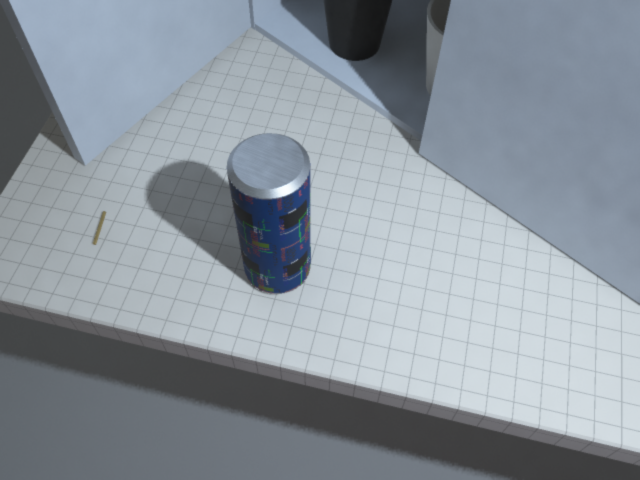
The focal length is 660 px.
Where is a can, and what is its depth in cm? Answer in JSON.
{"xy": [272, 210], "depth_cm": 41.3}
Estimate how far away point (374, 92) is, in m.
0.619
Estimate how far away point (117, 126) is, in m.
0.584
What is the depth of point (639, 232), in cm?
46.2
